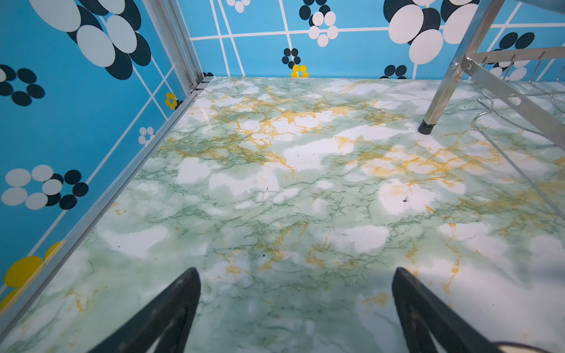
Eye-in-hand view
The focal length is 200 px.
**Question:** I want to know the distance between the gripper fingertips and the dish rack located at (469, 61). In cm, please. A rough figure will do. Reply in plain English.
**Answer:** roughly 26 cm

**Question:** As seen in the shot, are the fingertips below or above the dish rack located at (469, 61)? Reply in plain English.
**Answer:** In the shot, the fingertips are below the dish rack located at (469, 61).

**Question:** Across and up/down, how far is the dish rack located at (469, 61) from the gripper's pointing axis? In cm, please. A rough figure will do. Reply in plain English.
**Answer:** You'd move 18 cm to the right and 9 cm up.

